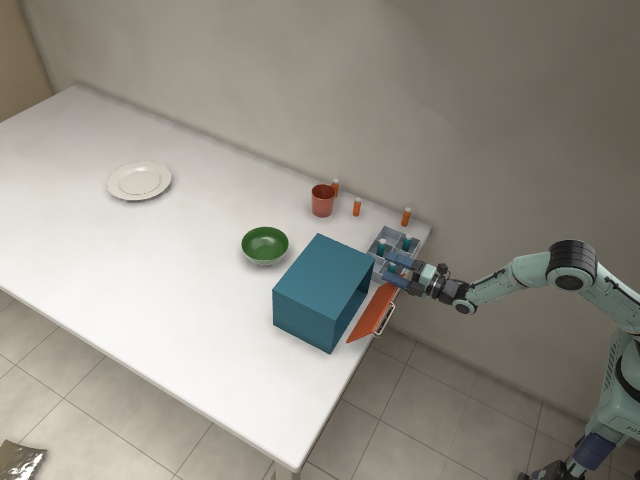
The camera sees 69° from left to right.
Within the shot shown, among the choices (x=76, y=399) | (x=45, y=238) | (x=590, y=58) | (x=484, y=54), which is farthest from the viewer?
(x=76, y=399)

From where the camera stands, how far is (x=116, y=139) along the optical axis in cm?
203.5

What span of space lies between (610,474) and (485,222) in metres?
1.201

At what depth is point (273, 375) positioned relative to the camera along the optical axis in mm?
1325

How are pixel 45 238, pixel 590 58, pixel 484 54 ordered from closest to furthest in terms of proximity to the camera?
pixel 590 58 < pixel 484 54 < pixel 45 238

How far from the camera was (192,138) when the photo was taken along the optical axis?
2072mm

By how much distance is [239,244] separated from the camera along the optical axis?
165.8 centimetres

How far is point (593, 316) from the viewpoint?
167.3cm

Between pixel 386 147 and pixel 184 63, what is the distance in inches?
35.32

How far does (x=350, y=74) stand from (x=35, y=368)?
5.991 feet

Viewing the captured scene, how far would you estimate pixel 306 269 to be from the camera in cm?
136.5

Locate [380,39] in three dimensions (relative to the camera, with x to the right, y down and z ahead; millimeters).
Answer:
(183, -606, 1418)

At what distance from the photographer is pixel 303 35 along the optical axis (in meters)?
1.539

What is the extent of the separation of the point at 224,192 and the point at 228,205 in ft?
0.255

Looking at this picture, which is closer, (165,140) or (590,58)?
(590,58)

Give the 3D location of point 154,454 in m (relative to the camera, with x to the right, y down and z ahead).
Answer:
(-0.653, 0.846, 1.851)

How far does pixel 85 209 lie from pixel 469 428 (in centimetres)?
177.8

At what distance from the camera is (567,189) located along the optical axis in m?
1.424

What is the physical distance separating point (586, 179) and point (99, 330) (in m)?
1.502

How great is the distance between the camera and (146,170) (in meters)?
1.895

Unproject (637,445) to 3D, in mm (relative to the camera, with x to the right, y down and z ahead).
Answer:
(1339, 866, 1979)

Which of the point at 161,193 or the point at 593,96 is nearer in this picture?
the point at 593,96
